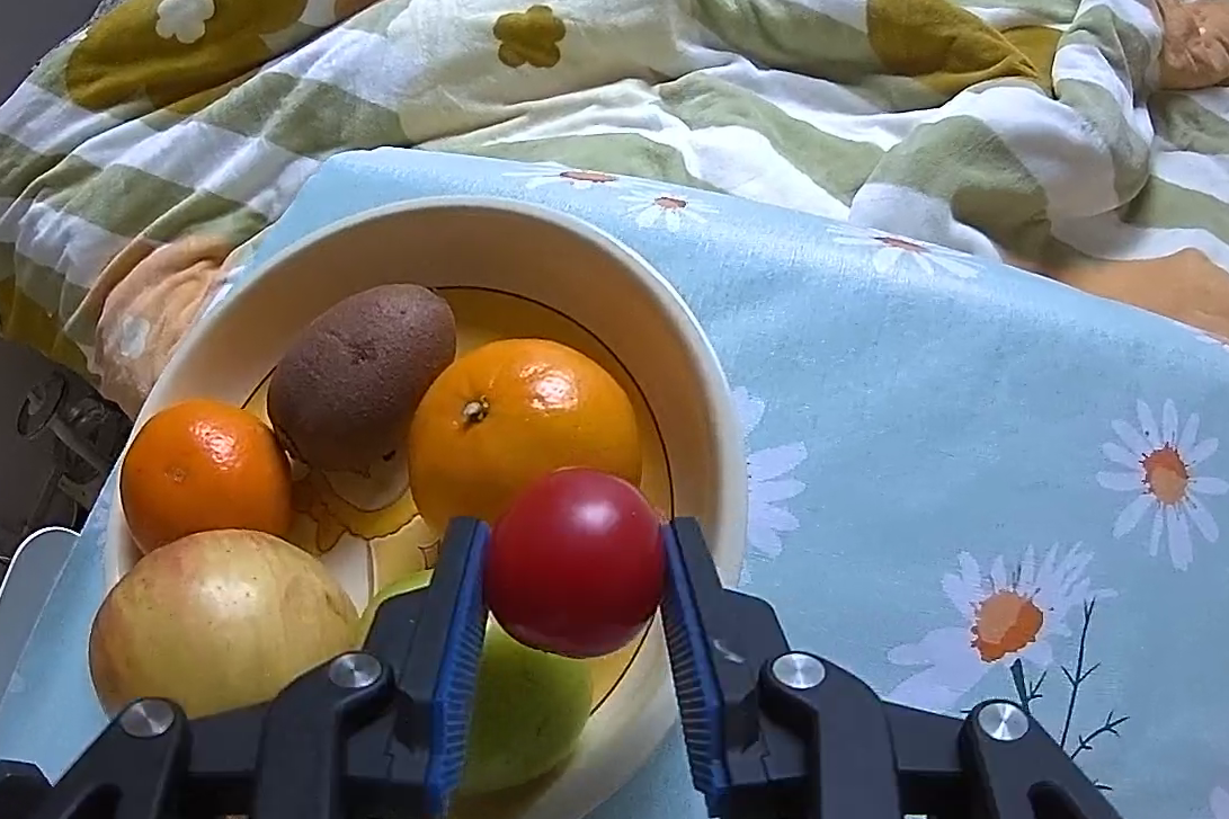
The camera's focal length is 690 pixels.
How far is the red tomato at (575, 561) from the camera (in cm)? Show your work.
Physical size ≈ 3.1 cm
Opposite edges: (558, 652), (594, 471)
Size in pixels = √((594 − 558)² + (652 − 471)²) = 185 px
Distance from the camera = focal length × physical size / size in pixels = 690 × 3.1 / 185 = 11.6 cm
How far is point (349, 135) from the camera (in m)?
0.592
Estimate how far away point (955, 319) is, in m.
0.196
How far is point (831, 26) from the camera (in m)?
0.496
